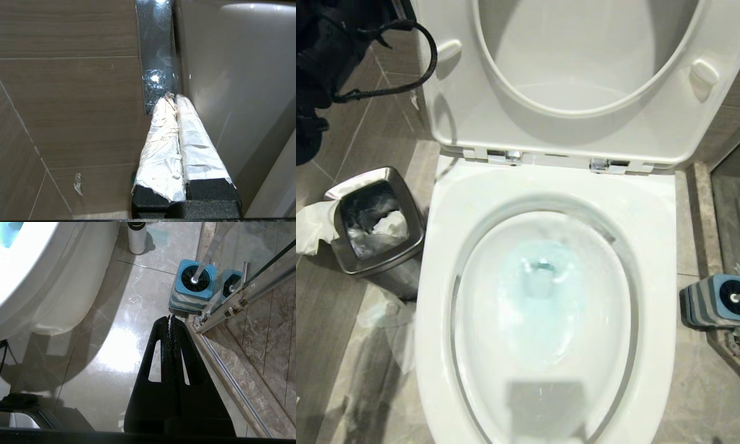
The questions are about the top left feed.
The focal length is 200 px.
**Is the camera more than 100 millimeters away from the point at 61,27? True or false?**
True.

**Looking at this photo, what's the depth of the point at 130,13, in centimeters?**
~33.1 centimeters.

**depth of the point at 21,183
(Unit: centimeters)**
~42.9 centimeters.

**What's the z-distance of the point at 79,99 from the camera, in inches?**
~16.4 inches.

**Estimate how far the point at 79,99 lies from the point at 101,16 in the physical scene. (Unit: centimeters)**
~17.2 centimeters.

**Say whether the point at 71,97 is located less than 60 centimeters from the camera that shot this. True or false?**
True.

